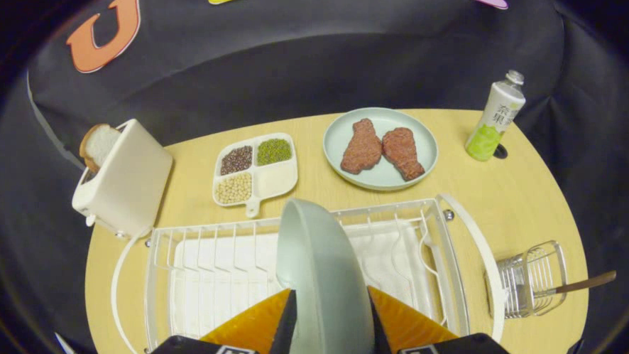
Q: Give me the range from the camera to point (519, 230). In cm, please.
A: 27 cm
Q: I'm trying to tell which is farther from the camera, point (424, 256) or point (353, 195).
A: point (353, 195)
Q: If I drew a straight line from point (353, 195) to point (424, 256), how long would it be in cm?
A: 16 cm
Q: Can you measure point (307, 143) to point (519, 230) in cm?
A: 47 cm
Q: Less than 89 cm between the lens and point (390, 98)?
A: yes
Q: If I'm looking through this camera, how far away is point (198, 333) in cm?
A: 23 cm
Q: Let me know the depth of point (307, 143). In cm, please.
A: 48 cm
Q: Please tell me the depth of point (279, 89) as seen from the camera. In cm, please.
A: 53 cm
